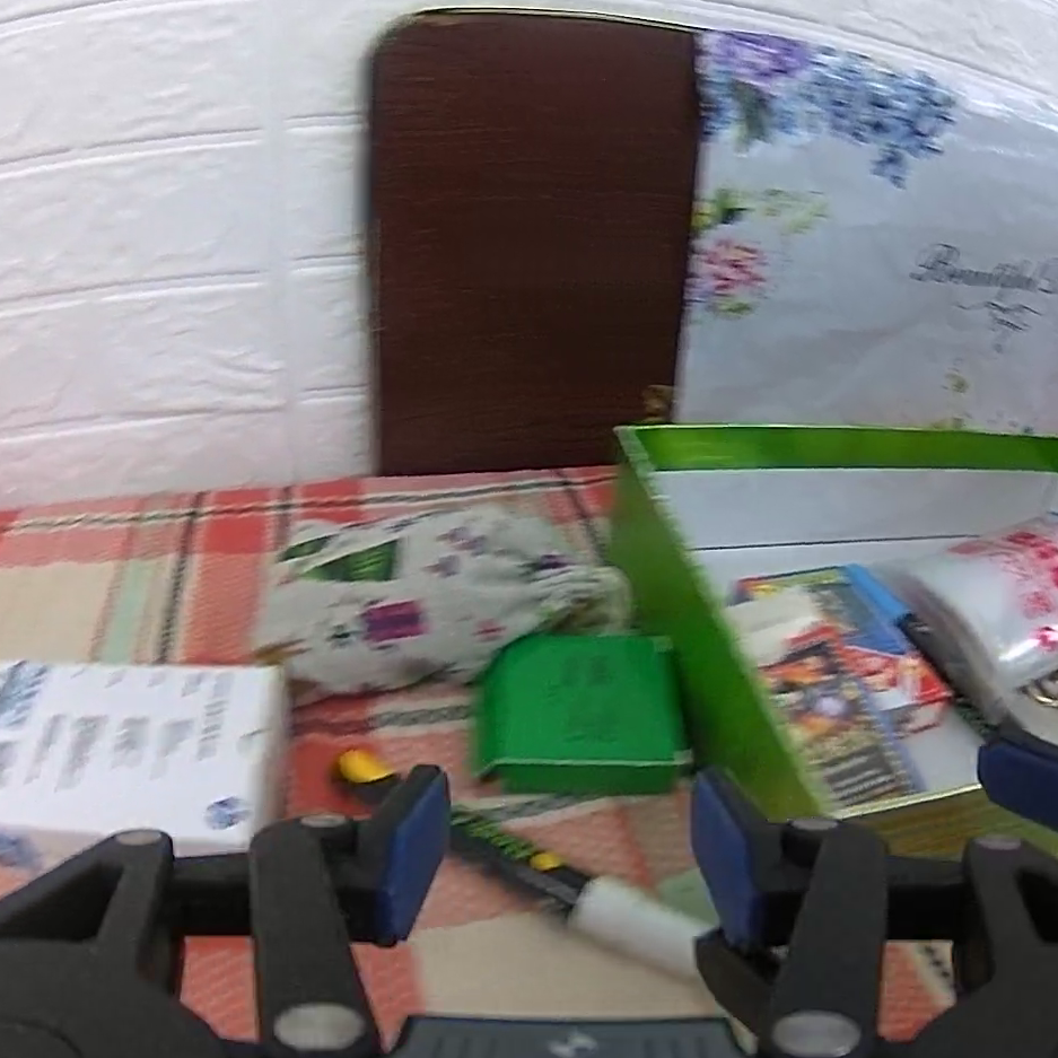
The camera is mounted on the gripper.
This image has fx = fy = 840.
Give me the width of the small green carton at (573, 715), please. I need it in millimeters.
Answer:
Approximately 69 mm.
